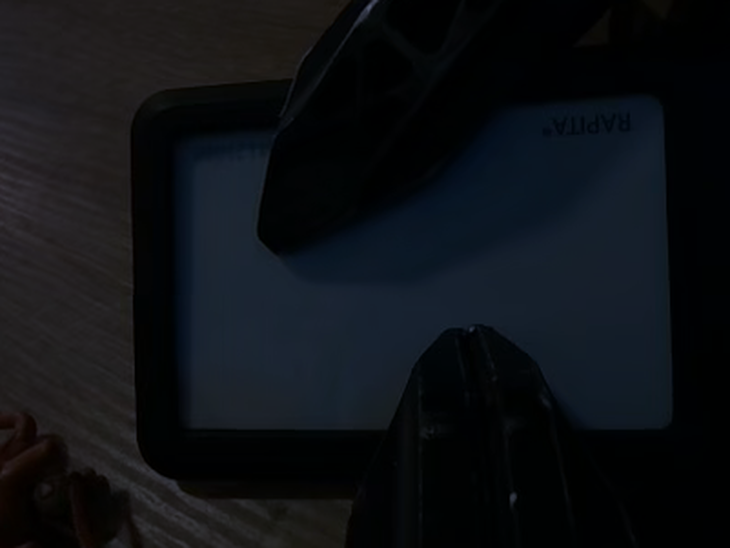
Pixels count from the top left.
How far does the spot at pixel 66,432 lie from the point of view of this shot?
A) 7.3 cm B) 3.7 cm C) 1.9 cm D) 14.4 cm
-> D
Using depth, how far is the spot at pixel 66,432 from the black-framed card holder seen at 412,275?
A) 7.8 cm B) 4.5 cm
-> A
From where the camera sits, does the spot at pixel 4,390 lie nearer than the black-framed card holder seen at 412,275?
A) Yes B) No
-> B
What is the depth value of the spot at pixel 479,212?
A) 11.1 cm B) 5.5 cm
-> A
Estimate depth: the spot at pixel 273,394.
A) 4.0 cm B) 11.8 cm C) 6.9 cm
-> B
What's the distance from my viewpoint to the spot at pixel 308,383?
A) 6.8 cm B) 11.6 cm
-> B
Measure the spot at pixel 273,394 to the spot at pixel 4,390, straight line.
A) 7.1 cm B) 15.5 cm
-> A
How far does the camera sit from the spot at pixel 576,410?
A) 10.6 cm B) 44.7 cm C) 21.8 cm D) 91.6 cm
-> A
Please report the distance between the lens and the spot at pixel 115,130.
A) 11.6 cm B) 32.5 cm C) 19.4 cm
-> C
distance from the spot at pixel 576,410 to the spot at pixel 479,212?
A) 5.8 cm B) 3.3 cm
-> B
